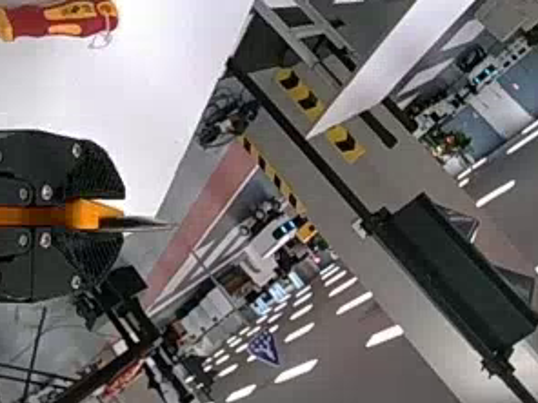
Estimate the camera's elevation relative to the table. 29.7 cm.
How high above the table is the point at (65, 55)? 0.0 cm.
